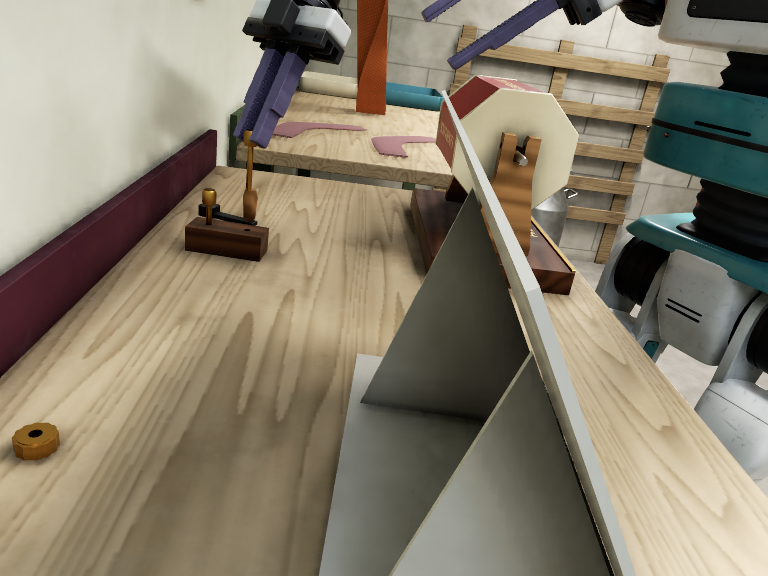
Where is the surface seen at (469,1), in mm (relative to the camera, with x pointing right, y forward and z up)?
(419, 2988, 1406)

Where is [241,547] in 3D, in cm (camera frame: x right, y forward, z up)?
(-8.9, 38.1, -16.2)

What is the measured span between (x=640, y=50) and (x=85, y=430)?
3.324 metres

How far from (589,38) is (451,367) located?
3039mm

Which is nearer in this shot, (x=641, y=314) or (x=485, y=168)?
(x=485, y=168)

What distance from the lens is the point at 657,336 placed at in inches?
43.15

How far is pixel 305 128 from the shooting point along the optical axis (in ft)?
5.647

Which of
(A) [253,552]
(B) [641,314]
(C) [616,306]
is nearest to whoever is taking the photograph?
(A) [253,552]

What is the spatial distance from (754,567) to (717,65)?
336.1cm

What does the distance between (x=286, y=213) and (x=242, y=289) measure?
31.4cm

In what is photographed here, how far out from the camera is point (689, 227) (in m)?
0.975

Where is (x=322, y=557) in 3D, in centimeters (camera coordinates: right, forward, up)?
(-3.8, 37.8, -16.7)

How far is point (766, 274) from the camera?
2.789 feet

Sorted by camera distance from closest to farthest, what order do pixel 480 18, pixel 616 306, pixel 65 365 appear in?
pixel 65 365 < pixel 616 306 < pixel 480 18

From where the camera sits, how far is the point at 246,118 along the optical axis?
75.6 cm

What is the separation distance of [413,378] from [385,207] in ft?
2.099

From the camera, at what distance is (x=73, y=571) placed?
349 millimetres

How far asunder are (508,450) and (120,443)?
0.326 metres

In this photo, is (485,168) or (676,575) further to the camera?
(485,168)

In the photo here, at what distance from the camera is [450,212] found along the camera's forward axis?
1.025m

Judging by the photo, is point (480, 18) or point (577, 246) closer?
point (480, 18)

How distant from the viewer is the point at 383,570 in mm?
376

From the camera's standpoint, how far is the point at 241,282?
0.738m
